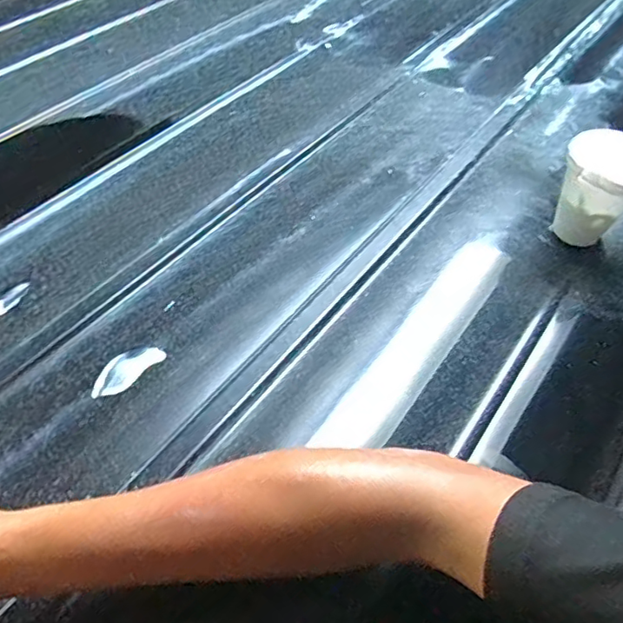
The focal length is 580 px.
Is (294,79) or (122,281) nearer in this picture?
(122,281)

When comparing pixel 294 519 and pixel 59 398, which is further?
pixel 59 398

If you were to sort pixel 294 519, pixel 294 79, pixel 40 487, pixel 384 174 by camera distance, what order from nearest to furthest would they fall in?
pixel 294 519 < pixel 40 487 < pixel 384 174 < pixel 294 79

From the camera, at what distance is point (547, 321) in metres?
0.541

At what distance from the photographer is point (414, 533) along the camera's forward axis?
1.004ft

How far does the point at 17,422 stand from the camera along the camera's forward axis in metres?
0.448

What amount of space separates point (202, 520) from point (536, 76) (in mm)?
731

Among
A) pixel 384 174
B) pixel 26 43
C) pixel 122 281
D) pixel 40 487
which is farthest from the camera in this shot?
pixel 26 43

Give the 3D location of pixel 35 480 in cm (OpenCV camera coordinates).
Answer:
(-20.1, 12.3, 41.8)

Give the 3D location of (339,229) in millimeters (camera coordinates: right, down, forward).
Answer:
(29, -84, 611)

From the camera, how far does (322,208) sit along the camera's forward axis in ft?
2.061

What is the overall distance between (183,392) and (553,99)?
0.608 metres

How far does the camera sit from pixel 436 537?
0.301 m

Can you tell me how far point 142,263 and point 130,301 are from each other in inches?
1.93

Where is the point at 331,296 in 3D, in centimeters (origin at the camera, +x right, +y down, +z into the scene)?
(1.8, -1.3, 52.5)

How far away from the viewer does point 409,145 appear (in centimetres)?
69.5

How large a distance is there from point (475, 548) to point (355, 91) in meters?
0.657

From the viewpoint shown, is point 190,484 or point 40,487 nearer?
point 190,484

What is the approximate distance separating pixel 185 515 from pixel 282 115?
0.574 meters

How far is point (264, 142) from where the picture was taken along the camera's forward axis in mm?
716

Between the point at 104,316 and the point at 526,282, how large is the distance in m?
0.392

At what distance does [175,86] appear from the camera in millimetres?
814

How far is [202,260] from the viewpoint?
56.9 centimetres
